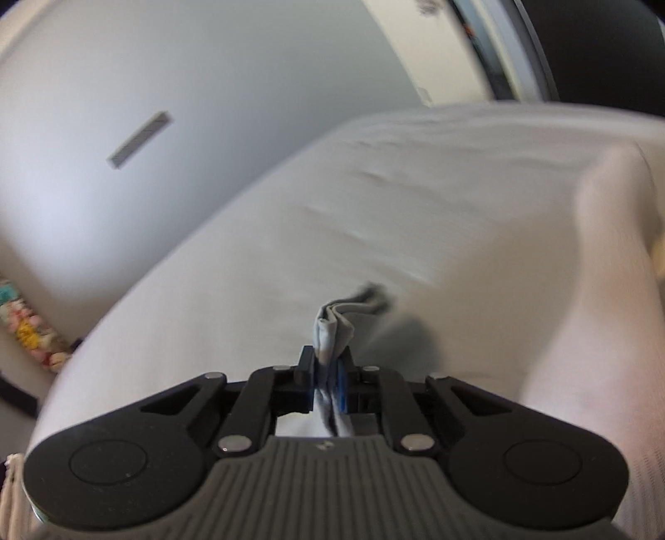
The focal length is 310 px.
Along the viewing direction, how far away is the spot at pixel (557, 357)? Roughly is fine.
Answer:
Around 16 centimetres.
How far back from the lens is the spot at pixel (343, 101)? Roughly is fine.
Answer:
Around 169 centimetres.
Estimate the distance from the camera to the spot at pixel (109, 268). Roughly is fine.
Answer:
Around 160 centimetres.
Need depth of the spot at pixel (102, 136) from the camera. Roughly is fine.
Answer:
Around 131 centimetres.
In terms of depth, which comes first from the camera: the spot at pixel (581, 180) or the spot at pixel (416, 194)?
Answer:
The spot at pixel (581, 180).
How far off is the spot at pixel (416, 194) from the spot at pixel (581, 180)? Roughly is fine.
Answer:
Around 23 centimetres.
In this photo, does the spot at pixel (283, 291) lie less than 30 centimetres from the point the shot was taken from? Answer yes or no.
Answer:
No.
